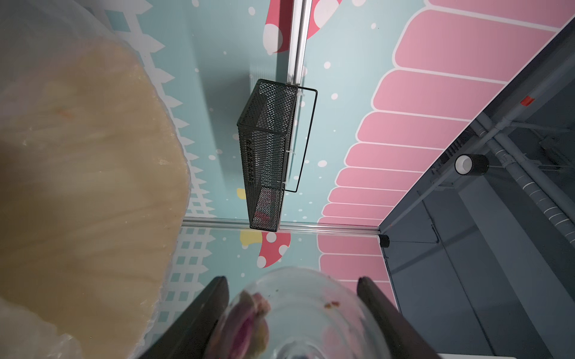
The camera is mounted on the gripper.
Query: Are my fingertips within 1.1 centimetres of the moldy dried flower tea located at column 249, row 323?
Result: No
